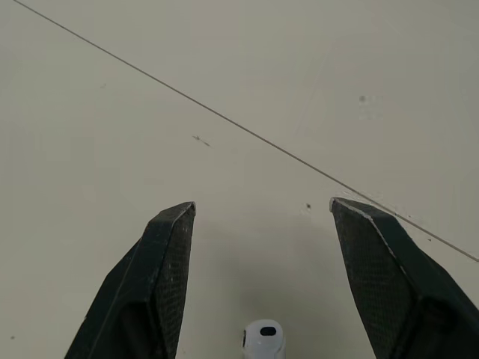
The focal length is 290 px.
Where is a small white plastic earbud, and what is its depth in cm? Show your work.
Position in the image: (263, 341)
Edge pixels: (243, 338), (284, 338)
Size in the image = 284 - 243 = 41 px
Real size ≈ 1.5 cm
Depth = focal length × real size / size in the image = 290 × 1.5 / 41 = 10.6 cm
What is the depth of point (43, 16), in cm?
24.4
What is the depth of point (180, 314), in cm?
7.8
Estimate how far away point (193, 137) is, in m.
0.17
